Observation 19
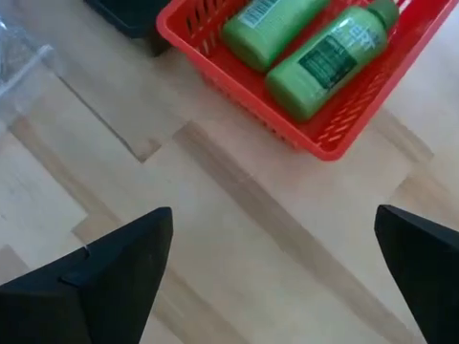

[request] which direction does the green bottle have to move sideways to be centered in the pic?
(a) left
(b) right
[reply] a
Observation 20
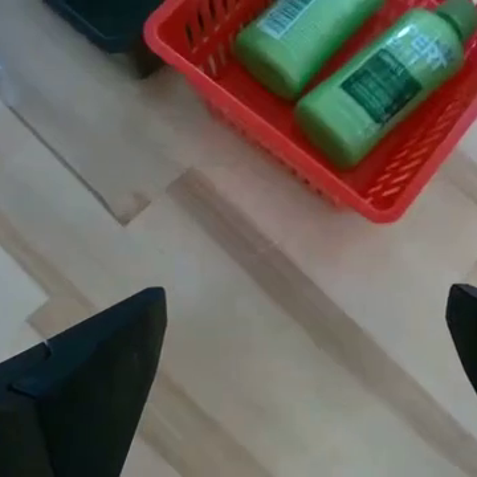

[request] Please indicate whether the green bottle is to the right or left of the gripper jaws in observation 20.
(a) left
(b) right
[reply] b
